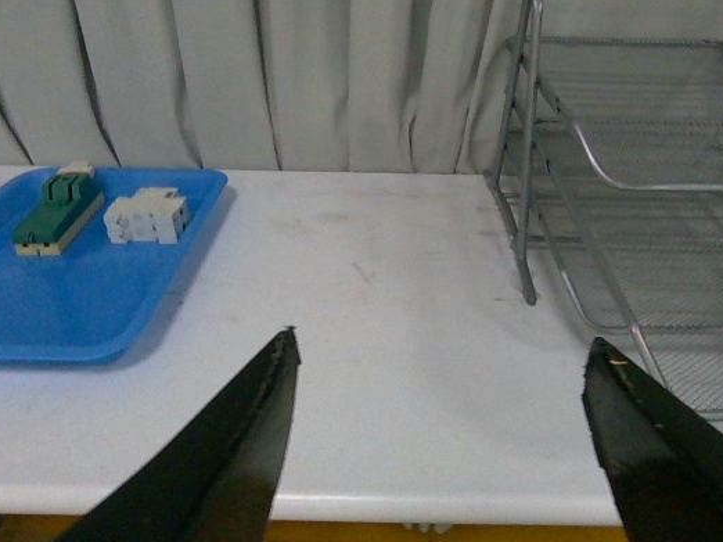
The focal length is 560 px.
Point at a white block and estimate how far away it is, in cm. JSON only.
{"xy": [146, 216], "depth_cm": 58.1}
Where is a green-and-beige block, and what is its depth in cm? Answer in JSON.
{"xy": [56, 214], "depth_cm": 59.6}
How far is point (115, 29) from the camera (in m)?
0.636
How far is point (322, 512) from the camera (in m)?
0.347
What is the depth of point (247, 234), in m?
0.620
